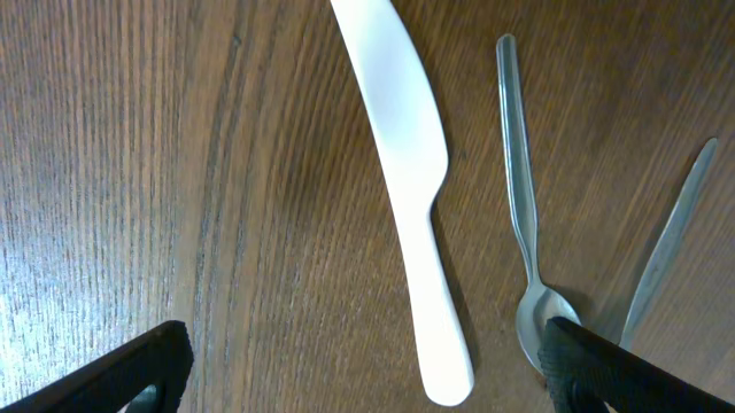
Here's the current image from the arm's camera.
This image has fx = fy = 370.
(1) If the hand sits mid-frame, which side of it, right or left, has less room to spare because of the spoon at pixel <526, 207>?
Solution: Right
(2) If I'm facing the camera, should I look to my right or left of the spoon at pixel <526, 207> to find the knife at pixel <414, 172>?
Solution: Right
